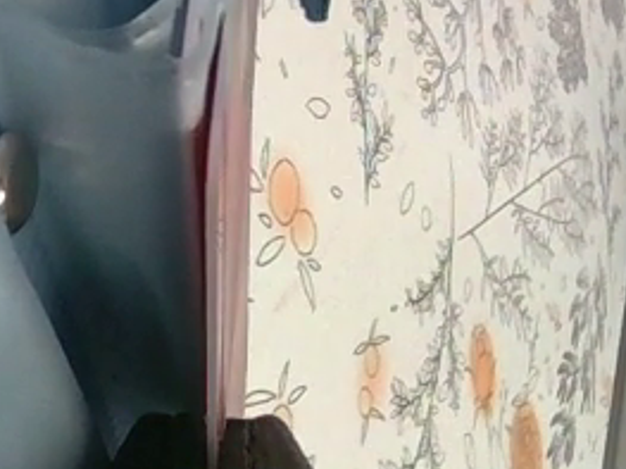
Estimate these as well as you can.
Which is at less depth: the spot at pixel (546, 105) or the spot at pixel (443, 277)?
Going with the spot at pixel (443, 277).
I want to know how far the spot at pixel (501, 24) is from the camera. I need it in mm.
That's 325 millimetres.
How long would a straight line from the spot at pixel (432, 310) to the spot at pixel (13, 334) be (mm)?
approx 188 millimetres
